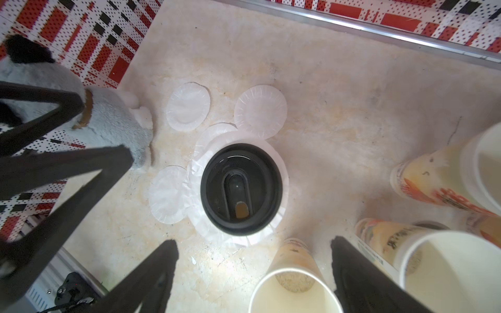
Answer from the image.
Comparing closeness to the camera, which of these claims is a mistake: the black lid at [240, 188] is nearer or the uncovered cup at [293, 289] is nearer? The uncovered cup is nearer.
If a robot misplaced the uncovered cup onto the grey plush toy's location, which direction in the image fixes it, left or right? Right.
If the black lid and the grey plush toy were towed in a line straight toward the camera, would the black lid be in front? Yes.
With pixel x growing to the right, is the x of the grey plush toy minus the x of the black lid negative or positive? Negative.
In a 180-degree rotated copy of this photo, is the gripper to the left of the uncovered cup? No.
